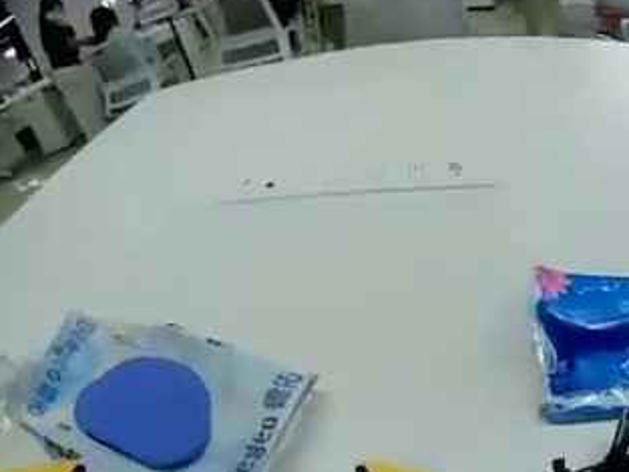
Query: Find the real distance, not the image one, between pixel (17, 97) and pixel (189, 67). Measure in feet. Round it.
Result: 6 feet
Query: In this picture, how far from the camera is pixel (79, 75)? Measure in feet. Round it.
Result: 10 feet
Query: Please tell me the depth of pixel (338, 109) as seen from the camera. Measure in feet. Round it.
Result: 2 feet
